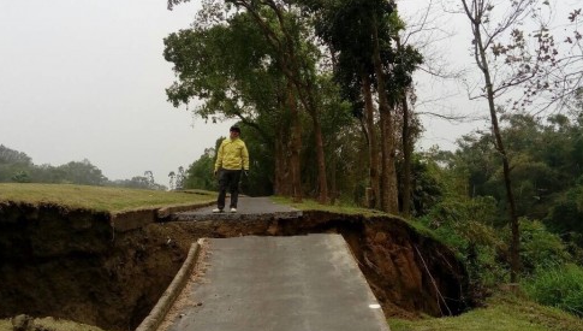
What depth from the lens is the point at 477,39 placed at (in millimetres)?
16368

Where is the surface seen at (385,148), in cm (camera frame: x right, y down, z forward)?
(274, -49, 1732)

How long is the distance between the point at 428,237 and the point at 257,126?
18480mm

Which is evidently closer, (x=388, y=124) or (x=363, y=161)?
(x=388, y=124)

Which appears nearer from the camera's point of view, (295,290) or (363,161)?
(295,290)

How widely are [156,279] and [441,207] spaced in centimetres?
1450

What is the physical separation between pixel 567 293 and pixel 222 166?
767 centimetres

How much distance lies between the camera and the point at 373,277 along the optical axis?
1123 centimetres

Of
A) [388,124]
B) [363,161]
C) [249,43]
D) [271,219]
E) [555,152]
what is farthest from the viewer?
[555,152]

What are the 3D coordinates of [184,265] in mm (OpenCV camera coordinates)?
(-1371, 1278, 7519)

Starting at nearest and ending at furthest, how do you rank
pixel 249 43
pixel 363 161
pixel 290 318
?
pixel 290 318 → pixel 249 43 → pixel 363 161

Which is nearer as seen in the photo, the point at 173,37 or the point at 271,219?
the point at 271,219

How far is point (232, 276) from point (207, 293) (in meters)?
0.67

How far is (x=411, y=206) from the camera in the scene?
84.0 feet

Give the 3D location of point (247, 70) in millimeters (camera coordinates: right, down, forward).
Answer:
(-1842, -3928, 24315)

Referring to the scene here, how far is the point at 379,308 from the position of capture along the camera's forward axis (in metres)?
5.96

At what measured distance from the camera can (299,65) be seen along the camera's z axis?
2407 centimetres

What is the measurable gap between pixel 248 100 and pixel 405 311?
65.4ft

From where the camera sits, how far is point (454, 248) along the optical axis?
1627cm

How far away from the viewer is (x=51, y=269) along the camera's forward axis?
28.7 ft

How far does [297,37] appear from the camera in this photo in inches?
875

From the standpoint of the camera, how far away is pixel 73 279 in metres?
8.98

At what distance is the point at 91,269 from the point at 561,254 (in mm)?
15285
